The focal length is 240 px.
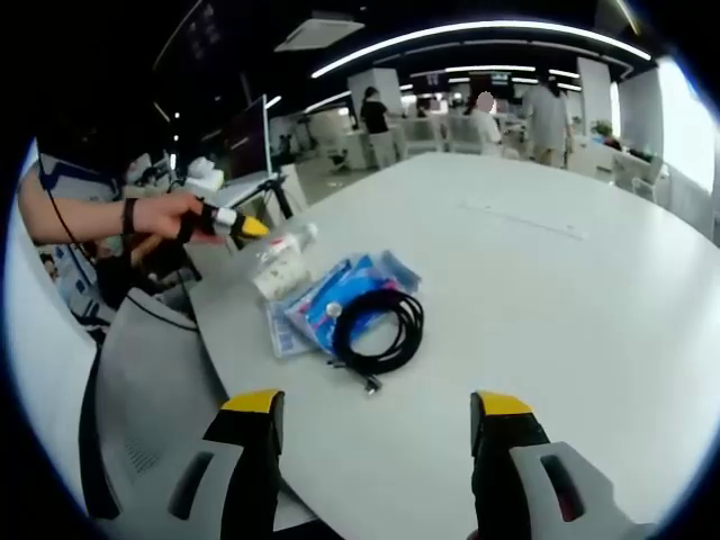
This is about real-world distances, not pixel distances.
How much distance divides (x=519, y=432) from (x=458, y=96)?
3.842m

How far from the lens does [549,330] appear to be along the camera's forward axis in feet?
0.725

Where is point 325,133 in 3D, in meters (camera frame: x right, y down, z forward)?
(-0.905, -2.931, 4.035)

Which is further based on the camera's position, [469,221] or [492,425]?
[469,221]

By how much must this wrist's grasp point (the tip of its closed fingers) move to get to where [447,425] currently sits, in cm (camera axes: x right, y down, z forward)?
(5.8, 7.7, 5.2)

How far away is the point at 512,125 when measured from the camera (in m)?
2.205

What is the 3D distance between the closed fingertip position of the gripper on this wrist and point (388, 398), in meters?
0.108

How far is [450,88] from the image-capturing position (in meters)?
2.409

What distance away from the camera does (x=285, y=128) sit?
3.934 m

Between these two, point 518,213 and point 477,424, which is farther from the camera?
point 518,213

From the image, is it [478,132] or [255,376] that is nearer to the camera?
[255,376]

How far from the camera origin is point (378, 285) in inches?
12.67

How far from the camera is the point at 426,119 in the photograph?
2.211 metres

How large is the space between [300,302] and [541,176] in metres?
0.851

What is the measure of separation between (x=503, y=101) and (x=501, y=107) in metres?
0.095

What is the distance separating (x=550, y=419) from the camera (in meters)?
0.148

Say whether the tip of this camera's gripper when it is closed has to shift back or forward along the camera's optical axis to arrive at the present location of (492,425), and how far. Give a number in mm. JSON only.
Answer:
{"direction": "back", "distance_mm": 58}

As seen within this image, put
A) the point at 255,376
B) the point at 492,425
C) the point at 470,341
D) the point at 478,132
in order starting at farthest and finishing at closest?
the point at 478,132
the point at 255,376
the point at 470,341
the point at 492,425

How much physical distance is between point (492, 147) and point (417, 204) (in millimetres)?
2274

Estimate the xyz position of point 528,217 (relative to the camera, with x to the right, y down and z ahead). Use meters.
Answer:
(0.336, -0.134, 0.418)

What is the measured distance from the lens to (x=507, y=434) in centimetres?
6.2

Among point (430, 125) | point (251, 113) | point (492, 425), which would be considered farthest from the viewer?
point (430, 125)

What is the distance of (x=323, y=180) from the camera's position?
398.0 cm

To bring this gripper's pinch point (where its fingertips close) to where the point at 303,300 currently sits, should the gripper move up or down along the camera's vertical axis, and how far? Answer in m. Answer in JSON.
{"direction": "up", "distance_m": 0.026}

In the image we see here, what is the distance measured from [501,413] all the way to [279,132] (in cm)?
533.5

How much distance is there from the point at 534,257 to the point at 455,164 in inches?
25.57

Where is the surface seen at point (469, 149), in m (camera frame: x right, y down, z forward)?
(1.127, -1.503, 2.260)
